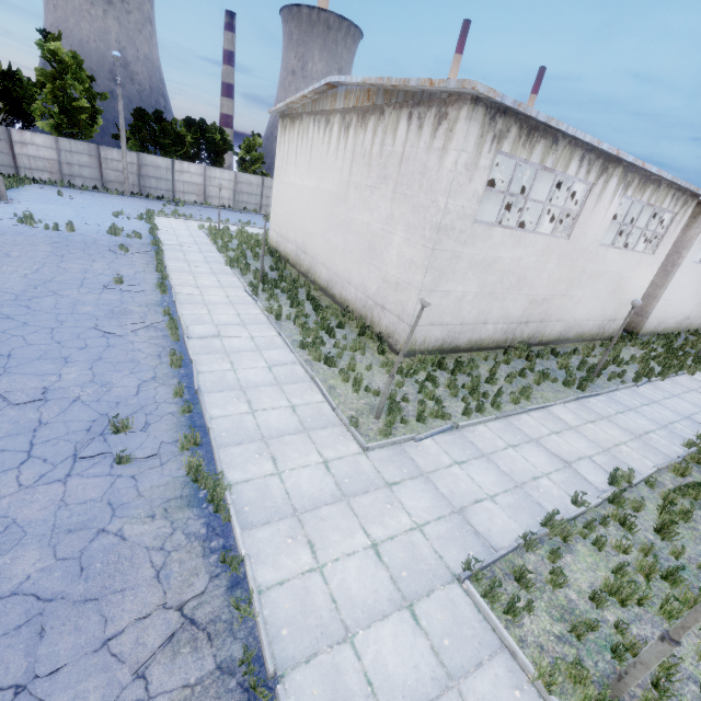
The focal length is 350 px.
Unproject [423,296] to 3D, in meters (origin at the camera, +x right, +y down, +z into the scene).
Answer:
(2.45, -1.82, 11.78)

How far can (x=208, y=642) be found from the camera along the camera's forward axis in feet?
14.3

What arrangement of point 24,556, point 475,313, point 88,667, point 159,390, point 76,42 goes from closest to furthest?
1. point 88,667
2. point 24,556
3. point 159,390
4. point 475,313
5. point 76,42

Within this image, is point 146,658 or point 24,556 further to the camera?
point 24,556

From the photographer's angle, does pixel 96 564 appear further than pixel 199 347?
No

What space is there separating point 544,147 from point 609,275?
29.6ft

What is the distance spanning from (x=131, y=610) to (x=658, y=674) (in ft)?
23.3

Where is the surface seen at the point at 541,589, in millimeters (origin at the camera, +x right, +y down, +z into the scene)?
(3176, 3977, 5824)

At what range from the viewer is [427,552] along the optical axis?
602 cm

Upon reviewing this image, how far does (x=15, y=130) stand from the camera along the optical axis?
27.9m

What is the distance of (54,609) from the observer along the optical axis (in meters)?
4.29

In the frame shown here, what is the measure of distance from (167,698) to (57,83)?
43.7 meters

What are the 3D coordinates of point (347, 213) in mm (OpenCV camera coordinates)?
(-119, -5981, 15250)

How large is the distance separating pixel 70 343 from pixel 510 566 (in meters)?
11.6

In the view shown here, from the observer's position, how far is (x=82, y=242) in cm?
1752

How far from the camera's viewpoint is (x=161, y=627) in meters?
4.34

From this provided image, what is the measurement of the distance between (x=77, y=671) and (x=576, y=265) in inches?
733

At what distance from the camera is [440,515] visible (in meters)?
6.79

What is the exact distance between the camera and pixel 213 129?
3750cm

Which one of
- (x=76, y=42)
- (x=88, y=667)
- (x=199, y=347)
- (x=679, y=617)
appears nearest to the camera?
(x=88, y=667)

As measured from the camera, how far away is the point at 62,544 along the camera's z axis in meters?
5.01

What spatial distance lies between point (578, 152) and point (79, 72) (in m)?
38.1

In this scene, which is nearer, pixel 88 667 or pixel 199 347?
pixel 88 667
